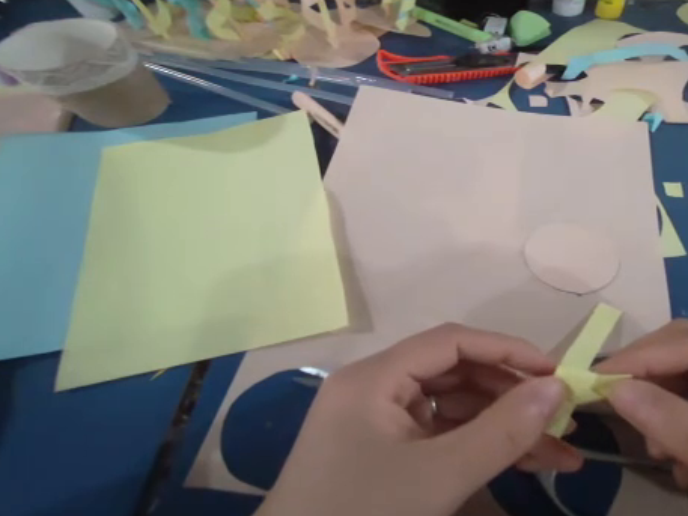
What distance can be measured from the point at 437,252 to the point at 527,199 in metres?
0.071

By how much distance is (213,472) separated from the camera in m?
0.256

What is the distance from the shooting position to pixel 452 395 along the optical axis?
0.655 feet

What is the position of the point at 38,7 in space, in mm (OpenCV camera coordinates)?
(-284, -318, 486)

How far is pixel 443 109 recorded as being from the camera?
310 mm

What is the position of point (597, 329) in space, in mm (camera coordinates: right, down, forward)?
(126, 50, 229)

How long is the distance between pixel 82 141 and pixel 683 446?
405 millimetres

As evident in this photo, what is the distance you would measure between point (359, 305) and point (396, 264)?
0.112 feet

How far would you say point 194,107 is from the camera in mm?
372

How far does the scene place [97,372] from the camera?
0.287 meters

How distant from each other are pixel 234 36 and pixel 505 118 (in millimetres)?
258

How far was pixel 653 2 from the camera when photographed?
33.6 cm

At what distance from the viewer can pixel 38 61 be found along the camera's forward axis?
31.2cm

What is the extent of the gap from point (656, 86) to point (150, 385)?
39.0 centimetres

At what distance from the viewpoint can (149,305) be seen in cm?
29.3

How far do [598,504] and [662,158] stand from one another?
24.8cm

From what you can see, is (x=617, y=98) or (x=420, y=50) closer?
(x=617, y=98)

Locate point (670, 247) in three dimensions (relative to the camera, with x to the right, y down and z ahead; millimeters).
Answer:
(185, -3, 241)

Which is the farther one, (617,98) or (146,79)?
(146,79)

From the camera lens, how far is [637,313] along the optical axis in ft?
0.756
